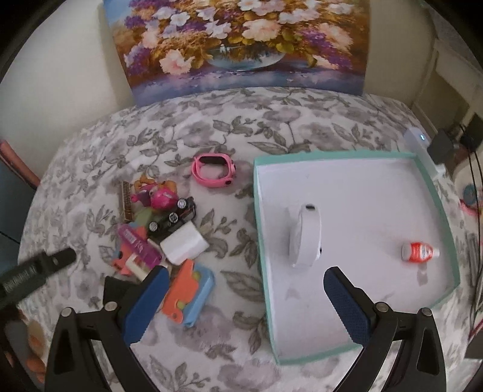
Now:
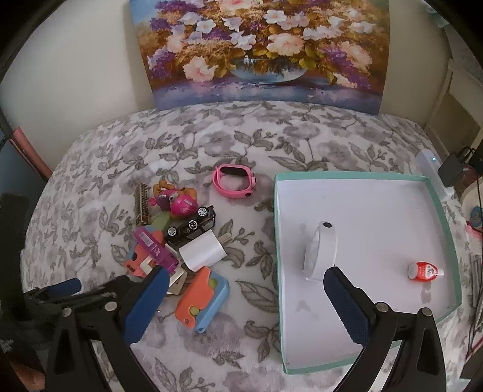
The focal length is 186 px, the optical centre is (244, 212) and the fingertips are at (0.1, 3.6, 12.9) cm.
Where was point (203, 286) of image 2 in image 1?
[188, 279]
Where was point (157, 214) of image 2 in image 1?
[140, 210]
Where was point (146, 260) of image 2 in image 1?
[131, 257]
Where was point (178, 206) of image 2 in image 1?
[158, 200]
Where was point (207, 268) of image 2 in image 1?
[190, 261]
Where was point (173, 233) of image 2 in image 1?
[154, 228]
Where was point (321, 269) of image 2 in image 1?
[307, 254]
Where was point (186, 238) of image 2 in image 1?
[167, 232]
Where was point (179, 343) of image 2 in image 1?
[170, 339]
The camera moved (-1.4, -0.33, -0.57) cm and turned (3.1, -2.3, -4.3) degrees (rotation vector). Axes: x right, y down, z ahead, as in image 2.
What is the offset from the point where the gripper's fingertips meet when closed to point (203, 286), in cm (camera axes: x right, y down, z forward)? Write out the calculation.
Match in image 1: (188, 279)
Lens distortion: too large to triangulate
Estimated depth ≈ 18.3 cm
Right of the camera ≈ -4.4 cm
Down from the camera ≈ 7.8 cm
Offset = (right, down, depth) - fingertips = (-4.4, 7.8, 18.3) - (0.1, 3.6, 12.9) = (-4.5, 4.2, 5.4) cm
Would closing now pinch that exact spot? no
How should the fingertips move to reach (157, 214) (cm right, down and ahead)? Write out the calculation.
Match in image 1: (140, 210)
Lens distortion: too large to triangulate
Estimated depth ≈ 25.7 cm
Right of the camera ≈ -13.1 cm
Down from the camera ≈ 0.3 cm
Offset = (right, down, depth) - fingertips = (-13.1, 0.3, 25.7) - (0.1, 3.6, 12.9) = (-13.2, -3.3, 12.8) cm
Would closing now pinch that exact spot? no
